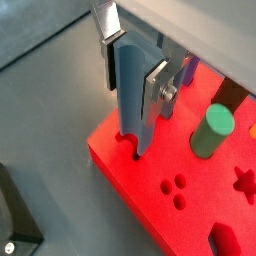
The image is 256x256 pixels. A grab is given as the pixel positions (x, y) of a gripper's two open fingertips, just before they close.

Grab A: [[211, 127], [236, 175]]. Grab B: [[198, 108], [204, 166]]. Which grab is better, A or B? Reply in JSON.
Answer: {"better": "B", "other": "finger_hits_object"}

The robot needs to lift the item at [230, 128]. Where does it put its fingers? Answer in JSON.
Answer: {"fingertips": [[190, 118], [226, 155]]}

